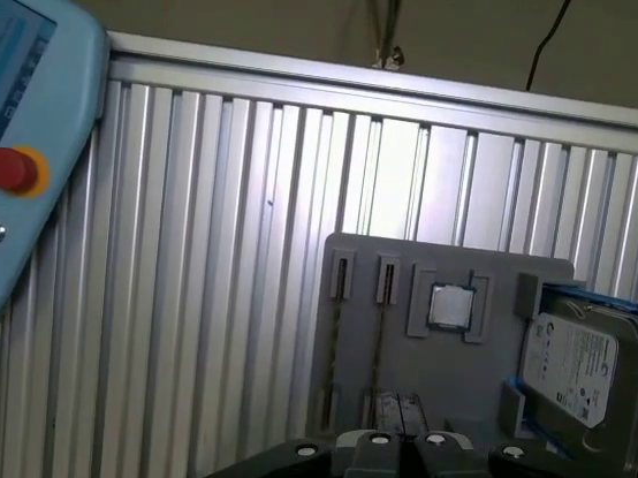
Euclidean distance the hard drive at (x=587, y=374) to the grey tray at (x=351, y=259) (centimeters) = 17.7
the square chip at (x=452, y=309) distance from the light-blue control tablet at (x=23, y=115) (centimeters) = 34.6
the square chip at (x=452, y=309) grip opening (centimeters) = 3.2
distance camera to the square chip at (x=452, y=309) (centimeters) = 36.0
